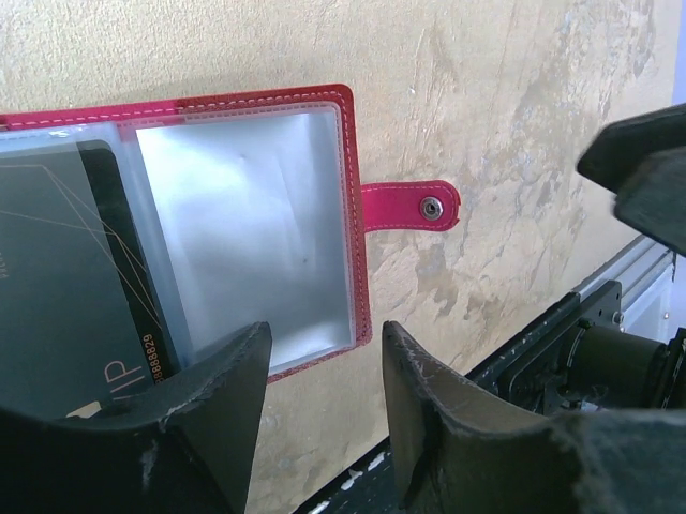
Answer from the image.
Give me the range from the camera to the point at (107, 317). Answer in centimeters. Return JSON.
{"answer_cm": 11.8}
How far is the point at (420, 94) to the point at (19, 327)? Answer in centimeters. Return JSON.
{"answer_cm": 18.2}
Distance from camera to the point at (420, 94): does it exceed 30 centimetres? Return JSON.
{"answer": false}
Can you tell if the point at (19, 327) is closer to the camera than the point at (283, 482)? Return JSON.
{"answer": true}
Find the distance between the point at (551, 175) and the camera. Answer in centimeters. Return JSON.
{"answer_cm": 29.9}
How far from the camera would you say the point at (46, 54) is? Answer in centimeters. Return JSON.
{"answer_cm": 11.1}
